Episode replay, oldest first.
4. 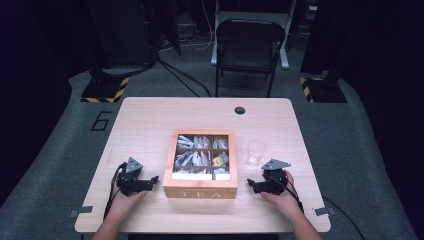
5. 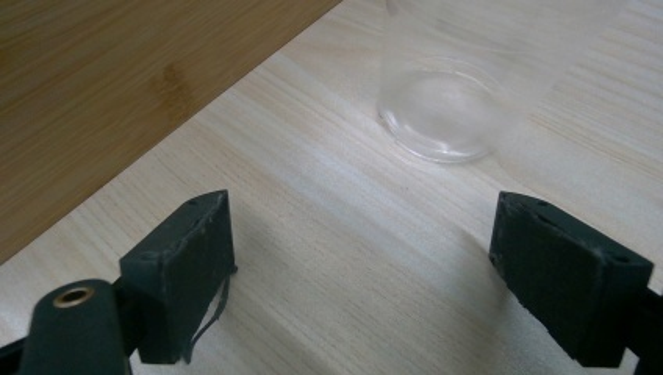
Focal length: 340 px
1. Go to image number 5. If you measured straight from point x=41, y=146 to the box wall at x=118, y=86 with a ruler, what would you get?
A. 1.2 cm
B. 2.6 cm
B
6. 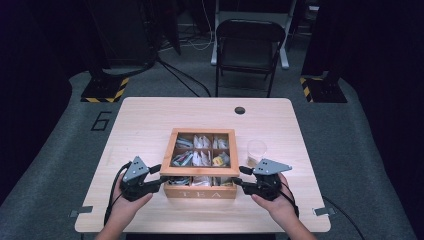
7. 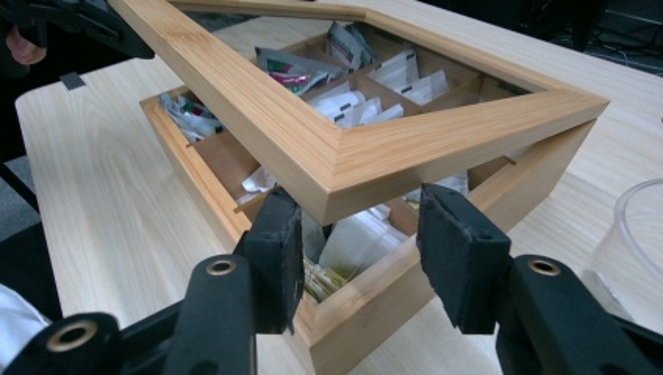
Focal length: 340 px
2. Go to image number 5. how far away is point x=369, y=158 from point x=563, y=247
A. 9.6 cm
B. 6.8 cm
B
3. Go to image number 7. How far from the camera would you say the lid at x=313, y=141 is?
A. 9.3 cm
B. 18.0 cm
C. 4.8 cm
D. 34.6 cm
A
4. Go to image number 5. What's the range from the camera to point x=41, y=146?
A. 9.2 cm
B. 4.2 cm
A
